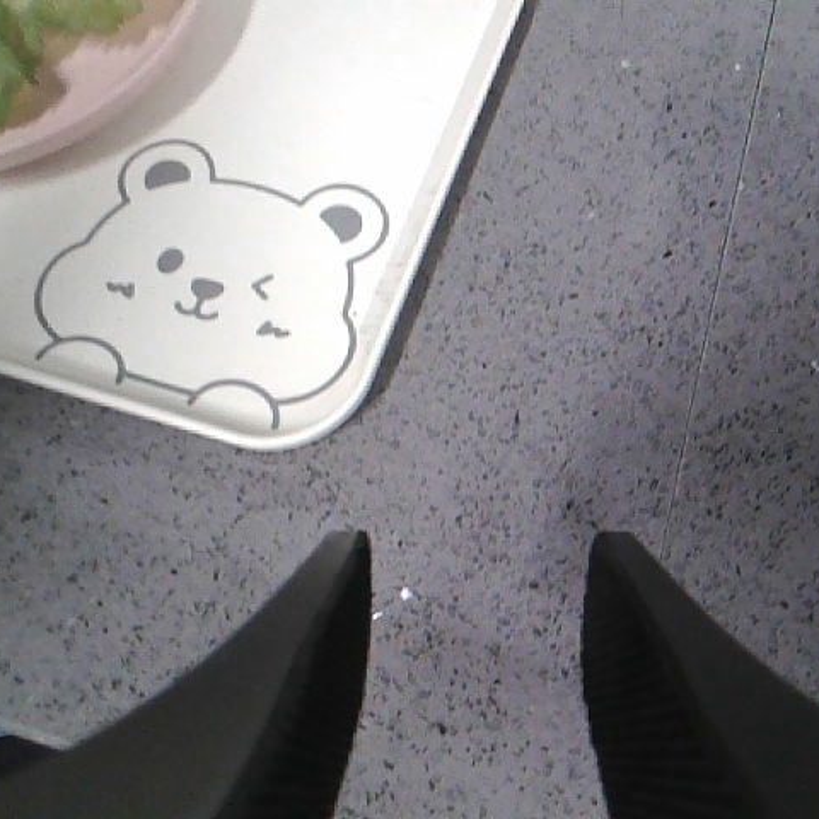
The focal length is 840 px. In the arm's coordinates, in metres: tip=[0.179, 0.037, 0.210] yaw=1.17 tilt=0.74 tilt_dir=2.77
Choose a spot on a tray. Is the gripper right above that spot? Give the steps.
Tray: at (200, 268)
Going straight down, the gripper lands at: (483, 650)
Gap right in the image ≈ -0.101 m
Gap up in the image ≈ 0.129 m
Image right, in the arm's axes = (cos(yaw), sin(yaw)) = (cos(1.17), sin(1.17)) = (0.390, 0.921)
Image up, in the arm's axes = (-sin(yaw), cos(yaw)) = (-0.921, 0.390)
Move = gap right · image right + gap up · image up = -0.101 · (0.390, 0.921) + 0.129 · (-0.921, 0.390) = (-0.158, -0.043) m
New position = tip + move = (0.179, 0.037) + (-0.158, -0.043) = (0.021, -0.006) m
Length of the move = √((-0.158)² + (-0.043)²) = 0.164 m
Lined up (within 0.02 m)? 0.164 ≥ 0.02, so no
